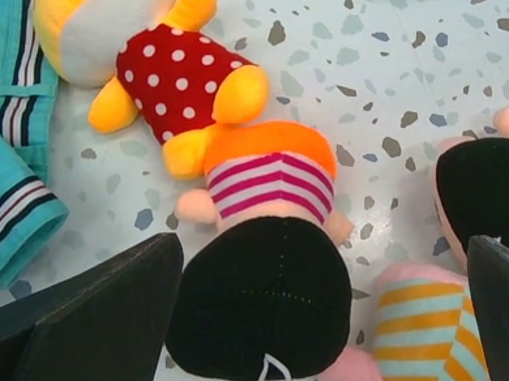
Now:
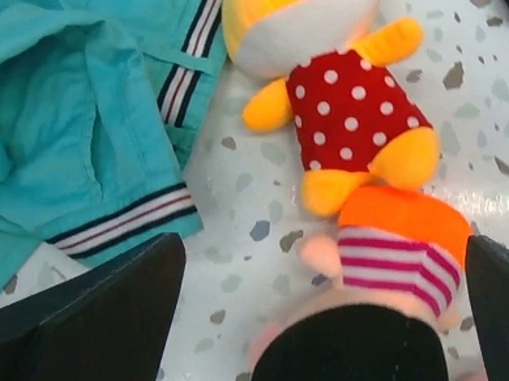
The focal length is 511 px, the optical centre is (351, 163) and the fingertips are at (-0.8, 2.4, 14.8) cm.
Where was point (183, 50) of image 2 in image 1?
[14, 84]
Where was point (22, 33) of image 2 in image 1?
out of view
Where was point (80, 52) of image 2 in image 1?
out of view
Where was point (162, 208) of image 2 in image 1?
[18, 203]
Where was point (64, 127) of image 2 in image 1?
out of view
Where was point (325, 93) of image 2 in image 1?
[149, 66]
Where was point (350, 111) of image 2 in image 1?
[177, 73]
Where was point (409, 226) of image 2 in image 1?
[259, 145]
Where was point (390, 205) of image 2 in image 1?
[240, 137]
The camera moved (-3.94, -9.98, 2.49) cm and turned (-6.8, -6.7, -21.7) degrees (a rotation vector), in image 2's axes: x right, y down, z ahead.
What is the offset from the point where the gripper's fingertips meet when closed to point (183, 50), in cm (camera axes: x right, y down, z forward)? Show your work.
Match in image 1: (14, 84)
Lens distortion: small
Corrected for the turn = (14, 84) rotated by (6.8, 6.7, 21.7) degrees = (143, -78)
Parallax in y = -78 − 50 = -128 px
Pixels from centre = -78 − 163 = -241 px
Depth = (focal length × move down − pixels from centre × move ahead) ÷ parallax = (511 × (-9.98) − (-241) × 2.49) ÷ (-128) = (-5099.78 − (-600.09)) ÷ (-128) = -4499.69 ÷ (-128) = 35.2 cm
Right of the camera = (x − centre x) × depth ÷ focal length = (183 − 351) × 35.2 ÷ 511 = -11.6 cm
Down from the camera = (y − centre y) × depth ÷ focal length = (50 − 163) × 35.2 ÷ 511 = -7.8 cm
Offset = (right, down, depth) − fingertips = (-11.6, -7.8, 35.2) − (-0.8, 2.4, 14.8) = (-10.8, -10.2, 20.4) cm
Between the fingers? no
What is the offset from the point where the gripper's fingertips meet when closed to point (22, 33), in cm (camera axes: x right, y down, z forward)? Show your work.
Match in image 1: out of view, so can't triangulate
Estimated depth ≈ 26.1 cm
Right of the camera ≈ -17.1 cm
Down from the camera ≈ -6.7 cm
Offset = (right, down, depth) − fingertips = (-17.1, -6.7, 26.1) − (-0.8, 2.4, 14.8) = (-16.3, -9.1, 11.3) cm
Between the fingers? no
